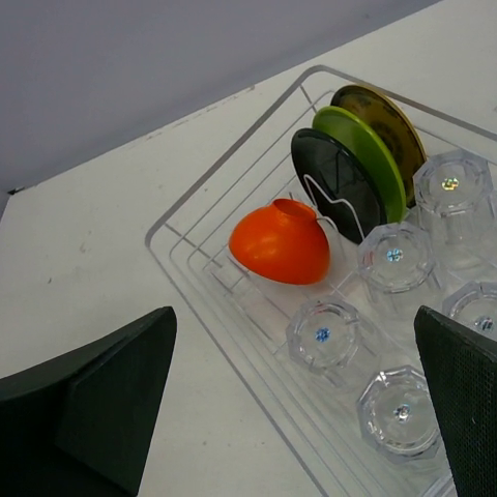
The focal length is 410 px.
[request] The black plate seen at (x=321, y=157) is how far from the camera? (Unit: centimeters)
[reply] 41.7cm
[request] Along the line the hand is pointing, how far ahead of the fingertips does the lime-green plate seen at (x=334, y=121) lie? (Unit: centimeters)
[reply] 28.6cm
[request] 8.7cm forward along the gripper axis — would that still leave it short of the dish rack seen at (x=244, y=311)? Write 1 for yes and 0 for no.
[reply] 1
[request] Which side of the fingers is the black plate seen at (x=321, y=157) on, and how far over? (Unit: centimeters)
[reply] right: 2.7cm
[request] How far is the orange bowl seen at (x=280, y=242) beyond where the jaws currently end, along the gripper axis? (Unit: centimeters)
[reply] 17.9cm
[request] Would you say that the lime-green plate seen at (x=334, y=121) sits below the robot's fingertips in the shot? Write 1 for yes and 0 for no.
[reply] 0
